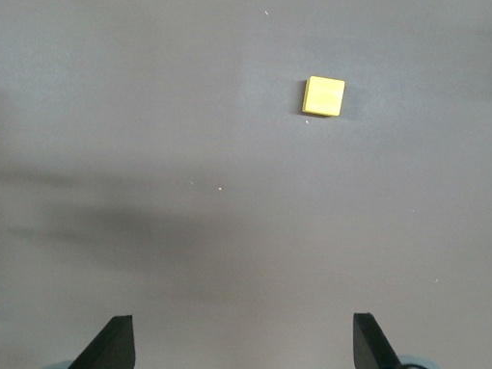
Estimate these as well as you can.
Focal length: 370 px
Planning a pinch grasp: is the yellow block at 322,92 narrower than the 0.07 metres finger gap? Yes
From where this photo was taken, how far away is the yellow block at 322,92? About 529 millimetres
